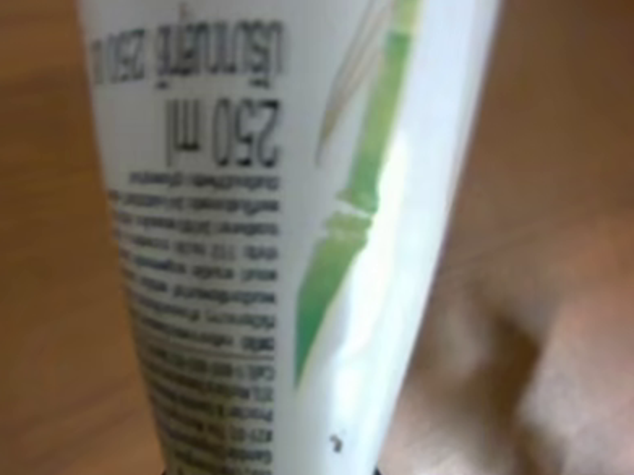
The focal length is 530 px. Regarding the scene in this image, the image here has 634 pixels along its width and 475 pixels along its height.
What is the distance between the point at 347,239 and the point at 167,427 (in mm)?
38

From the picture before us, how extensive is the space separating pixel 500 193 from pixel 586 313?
163 millimetres

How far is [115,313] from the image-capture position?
381 mm

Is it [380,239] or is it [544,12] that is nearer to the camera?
[380,239]

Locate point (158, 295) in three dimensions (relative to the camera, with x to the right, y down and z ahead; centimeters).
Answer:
(-2.1, 0.8, 6.9)

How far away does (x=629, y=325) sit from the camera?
60.2 cm

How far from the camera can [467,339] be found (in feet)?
1.67

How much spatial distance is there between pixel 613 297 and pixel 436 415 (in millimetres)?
259

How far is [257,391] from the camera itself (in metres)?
0.07

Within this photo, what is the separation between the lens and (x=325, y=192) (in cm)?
6.2

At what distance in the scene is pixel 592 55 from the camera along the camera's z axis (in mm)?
627

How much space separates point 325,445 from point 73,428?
1.176 ft

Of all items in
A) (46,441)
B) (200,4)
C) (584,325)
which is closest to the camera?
(200,4)

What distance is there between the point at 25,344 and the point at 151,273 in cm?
34.6

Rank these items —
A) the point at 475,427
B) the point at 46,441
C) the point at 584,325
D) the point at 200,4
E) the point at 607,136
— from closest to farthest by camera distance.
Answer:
the point at 200,4
the point at 46,441
the point at 475,427
the point at 584,325
the point at 607,136

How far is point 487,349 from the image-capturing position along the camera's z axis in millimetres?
517

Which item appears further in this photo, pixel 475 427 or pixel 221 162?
pixel 475 427

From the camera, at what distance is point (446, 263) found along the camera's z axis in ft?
1.67

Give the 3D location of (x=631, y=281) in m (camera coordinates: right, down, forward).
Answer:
(0.349, 0.049, 0.610)

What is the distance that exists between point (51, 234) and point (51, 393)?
0.11 m

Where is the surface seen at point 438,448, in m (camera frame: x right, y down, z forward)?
(0.109, 0.192, 0.483)

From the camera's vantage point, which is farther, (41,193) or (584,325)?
(584,325)

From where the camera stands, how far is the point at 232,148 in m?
0.06
